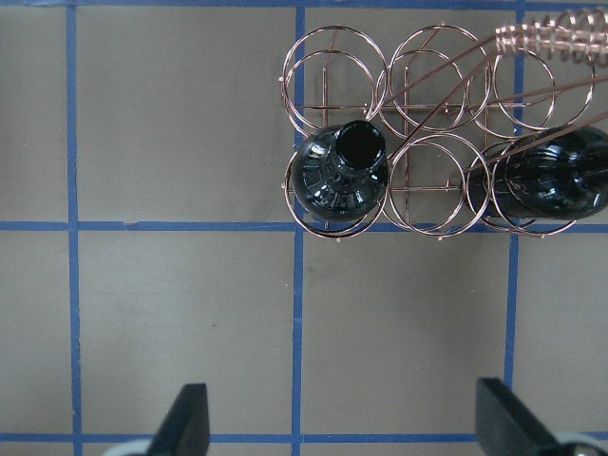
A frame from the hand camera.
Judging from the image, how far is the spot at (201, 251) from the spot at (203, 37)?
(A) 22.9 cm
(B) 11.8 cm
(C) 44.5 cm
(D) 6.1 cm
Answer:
A
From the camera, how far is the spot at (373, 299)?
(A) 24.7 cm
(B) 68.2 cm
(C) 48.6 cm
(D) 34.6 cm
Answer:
C
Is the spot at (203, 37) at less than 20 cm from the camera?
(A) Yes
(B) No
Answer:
B
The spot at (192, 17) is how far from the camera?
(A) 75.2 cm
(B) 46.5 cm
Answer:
B
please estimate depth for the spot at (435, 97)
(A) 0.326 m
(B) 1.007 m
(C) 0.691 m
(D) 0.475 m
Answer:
D
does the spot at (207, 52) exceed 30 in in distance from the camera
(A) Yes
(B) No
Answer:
B
